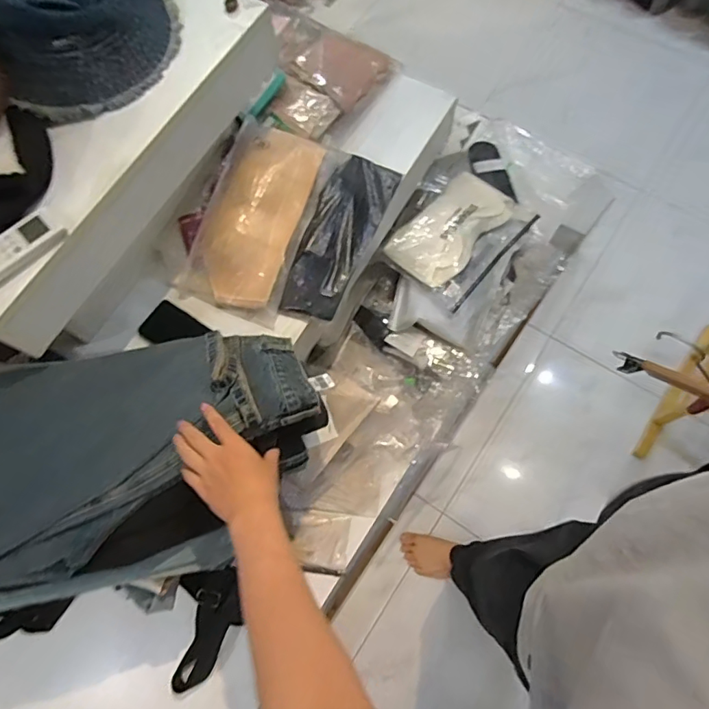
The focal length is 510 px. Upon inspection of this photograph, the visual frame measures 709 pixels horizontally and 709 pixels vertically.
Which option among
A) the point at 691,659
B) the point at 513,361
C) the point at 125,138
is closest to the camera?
the point at 691,659

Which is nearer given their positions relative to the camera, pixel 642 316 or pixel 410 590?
pixel 410 590

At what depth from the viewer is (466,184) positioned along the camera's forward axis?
1128 millimetres

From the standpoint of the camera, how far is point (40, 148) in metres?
0.665

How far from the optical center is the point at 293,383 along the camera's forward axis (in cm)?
70.2

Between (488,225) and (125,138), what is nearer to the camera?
(125,138)

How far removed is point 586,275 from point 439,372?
75.2 cm

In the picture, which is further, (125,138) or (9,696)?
(9,696)

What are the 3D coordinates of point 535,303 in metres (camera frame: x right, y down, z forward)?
(0.420, -0.119, 1.192)

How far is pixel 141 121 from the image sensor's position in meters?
0.700

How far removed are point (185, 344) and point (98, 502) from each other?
24.0 centimetres

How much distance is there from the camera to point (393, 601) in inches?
51.72

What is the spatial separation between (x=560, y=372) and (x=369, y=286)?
26.87 inches

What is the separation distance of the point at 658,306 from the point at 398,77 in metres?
1.056

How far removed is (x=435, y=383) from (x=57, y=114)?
77.7 centimetres

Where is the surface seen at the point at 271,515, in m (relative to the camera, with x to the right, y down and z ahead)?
(-0.083, 0.162, 0.515)

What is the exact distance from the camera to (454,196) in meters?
1.103

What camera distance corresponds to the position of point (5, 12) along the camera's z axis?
0.601 m

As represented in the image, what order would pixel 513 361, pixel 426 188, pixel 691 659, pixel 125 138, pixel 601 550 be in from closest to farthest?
pixel 691 659, pixel 601 550, pixel 125 138, pixel 426 188, pixel 513 361

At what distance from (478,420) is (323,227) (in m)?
0.803

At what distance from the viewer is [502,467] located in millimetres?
1413

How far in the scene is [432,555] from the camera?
1298 millimetres

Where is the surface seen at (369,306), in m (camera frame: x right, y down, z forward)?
(0.034, -0.104, 1.120)
